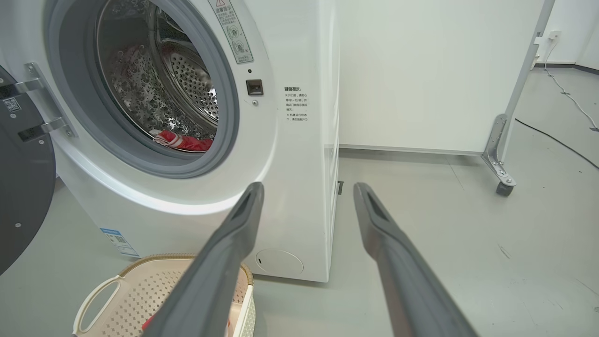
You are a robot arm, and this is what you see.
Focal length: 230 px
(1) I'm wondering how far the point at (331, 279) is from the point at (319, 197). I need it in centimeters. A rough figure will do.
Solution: around 29 cm
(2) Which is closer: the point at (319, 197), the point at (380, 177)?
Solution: the point at (319, 197)
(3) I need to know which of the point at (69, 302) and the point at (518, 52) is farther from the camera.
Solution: the point at (518, 52)
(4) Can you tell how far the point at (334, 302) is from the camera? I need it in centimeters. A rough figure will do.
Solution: around 50 cm
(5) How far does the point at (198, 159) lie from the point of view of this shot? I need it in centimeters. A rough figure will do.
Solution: around 40 cm
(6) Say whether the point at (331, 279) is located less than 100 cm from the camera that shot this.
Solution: yep
